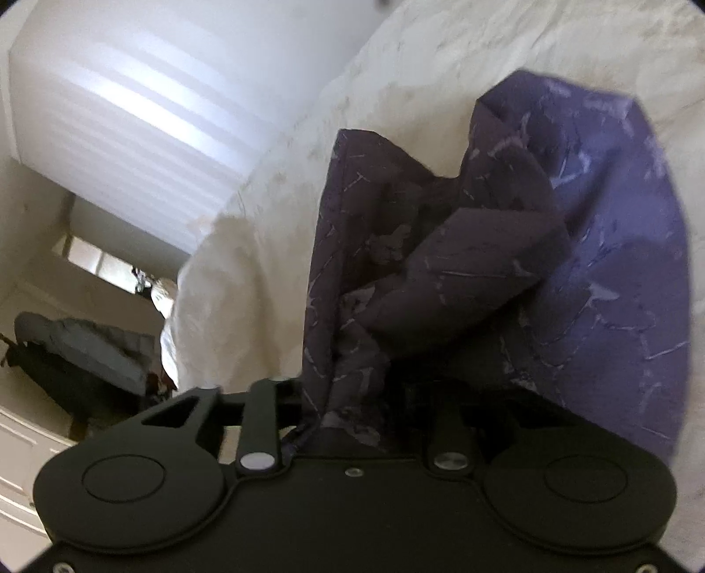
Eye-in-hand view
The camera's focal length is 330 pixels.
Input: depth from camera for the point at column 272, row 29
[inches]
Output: Approx. 37.7 in.
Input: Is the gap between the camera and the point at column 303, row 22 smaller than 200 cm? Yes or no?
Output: Yes.
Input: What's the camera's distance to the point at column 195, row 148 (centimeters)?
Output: Approx. 115.6 cm.
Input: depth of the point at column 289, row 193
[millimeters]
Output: Approx. 515 mm.
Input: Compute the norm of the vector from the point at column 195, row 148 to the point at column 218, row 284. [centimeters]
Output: Approx. 105.2 cm.
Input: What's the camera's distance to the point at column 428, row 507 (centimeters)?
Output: Approx. 4.6 cm.
